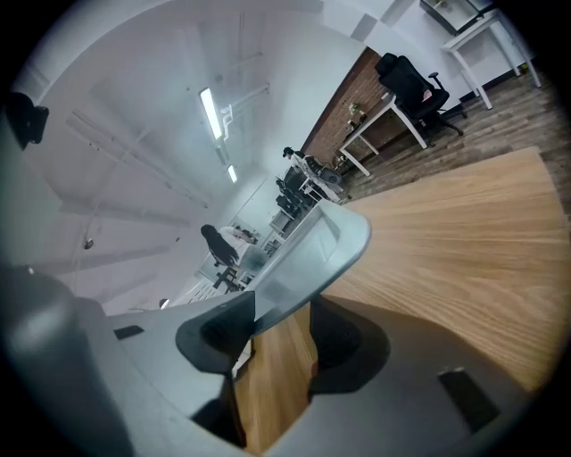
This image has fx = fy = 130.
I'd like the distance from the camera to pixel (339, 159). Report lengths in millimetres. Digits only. 2824
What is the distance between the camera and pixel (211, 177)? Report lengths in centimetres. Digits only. 419
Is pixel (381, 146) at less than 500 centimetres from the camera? yes
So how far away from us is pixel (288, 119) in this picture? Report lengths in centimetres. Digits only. 272
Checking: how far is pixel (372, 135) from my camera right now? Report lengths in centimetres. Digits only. 197
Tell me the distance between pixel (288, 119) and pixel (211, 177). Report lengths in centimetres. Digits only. 314
